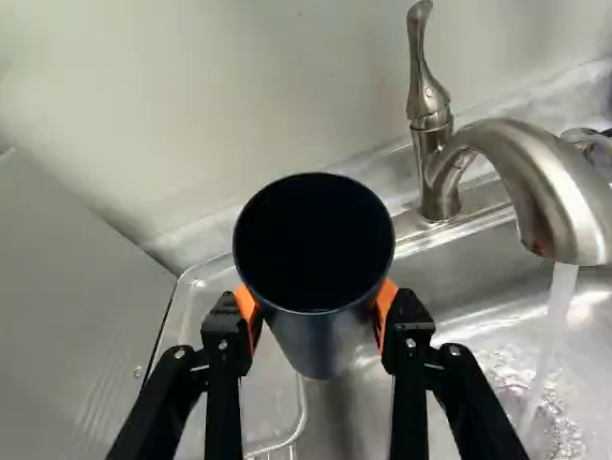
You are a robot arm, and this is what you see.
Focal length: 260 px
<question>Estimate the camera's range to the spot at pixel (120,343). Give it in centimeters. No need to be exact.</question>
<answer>About 35cm.</answer>
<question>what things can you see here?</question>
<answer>there's a dark cup held by a black and orange gripper, a metal faucet with water running, a metal sink and a pale wall.</answer>
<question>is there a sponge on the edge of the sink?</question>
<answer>no, there isn't one</answer>
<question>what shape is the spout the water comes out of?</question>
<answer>it's a curved arch that bends downward and gets wider at the end.</answer>
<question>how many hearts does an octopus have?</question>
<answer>an octopus has three hearts.</answer>
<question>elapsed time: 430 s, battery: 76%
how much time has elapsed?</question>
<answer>430 s have elapsed.</answer>
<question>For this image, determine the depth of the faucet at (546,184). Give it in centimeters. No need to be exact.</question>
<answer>About 14cm.</answer>
